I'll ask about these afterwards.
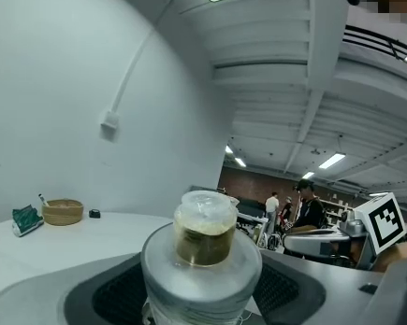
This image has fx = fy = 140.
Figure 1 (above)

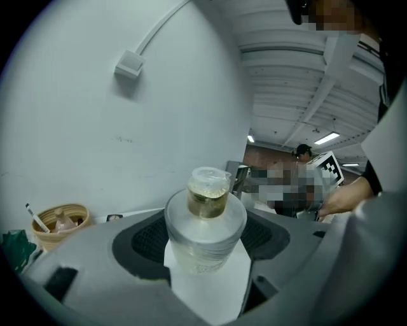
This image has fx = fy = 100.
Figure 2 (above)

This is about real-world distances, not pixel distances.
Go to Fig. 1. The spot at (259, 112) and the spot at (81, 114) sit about 260.1 cm from each other.
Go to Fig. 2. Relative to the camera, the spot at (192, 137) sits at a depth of 58.7 cm.
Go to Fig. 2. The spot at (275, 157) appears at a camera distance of 404.8 cm.
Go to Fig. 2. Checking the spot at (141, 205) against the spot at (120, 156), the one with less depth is the spot at (120, 156).
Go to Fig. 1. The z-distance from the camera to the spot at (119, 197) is 89.0 cm.
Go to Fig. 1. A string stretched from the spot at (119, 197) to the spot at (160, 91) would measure 88.1 cm.
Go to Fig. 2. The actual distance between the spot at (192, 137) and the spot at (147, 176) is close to 34.1 cm.
